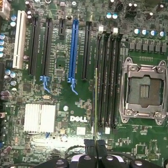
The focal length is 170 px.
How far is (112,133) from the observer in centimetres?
25.7

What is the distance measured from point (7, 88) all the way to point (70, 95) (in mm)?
96

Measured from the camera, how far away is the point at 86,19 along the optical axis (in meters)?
0.26

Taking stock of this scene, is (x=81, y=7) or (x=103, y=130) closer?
(x=103, y=130)

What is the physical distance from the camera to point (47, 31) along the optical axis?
25.5cm

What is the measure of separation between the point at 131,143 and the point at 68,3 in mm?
242

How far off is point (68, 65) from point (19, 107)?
9.9 centimetres

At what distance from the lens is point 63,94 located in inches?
10.10

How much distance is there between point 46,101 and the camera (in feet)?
0.84

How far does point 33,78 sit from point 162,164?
0.802 feet

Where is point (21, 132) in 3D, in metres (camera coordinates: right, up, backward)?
(-0.095, -0.074, -0.253)

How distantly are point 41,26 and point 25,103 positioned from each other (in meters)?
0.12

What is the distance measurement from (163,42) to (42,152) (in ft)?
0.85

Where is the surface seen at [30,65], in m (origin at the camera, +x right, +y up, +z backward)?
(-0.080, 0.029, -0.251)

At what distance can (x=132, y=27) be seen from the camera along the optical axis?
10.35 inches

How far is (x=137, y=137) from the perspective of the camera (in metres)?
0.26

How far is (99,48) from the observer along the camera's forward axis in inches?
10.18

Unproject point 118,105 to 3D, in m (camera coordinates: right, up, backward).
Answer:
(0.054, -0.033, -0.257)

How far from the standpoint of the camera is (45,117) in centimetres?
24.6
